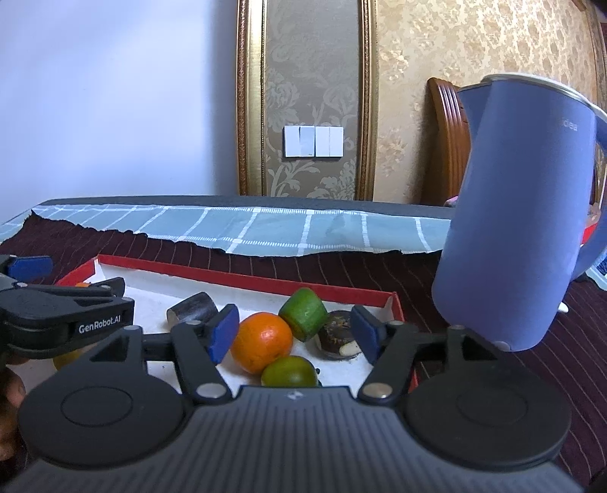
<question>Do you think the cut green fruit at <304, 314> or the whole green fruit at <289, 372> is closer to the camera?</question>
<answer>the whole green fruit</answer>
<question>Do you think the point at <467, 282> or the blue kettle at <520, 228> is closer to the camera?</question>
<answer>the blue kettle at <520, 228></answer>
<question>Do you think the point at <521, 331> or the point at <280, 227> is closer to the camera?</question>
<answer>the point at <521, 331></answer>
